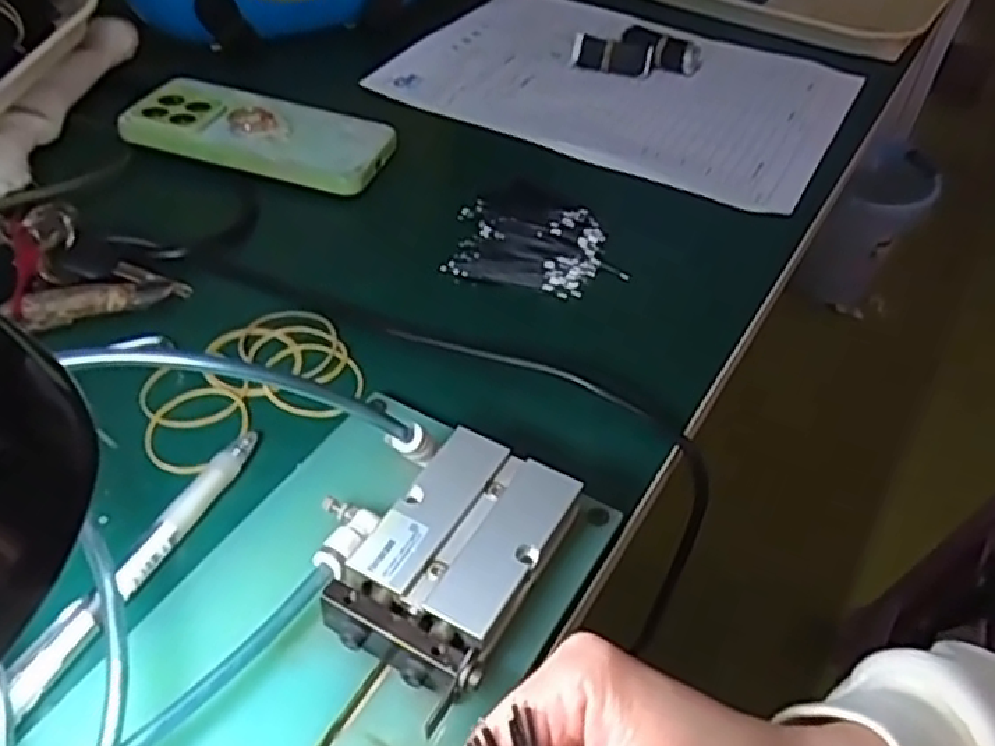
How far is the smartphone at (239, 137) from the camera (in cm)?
52.1
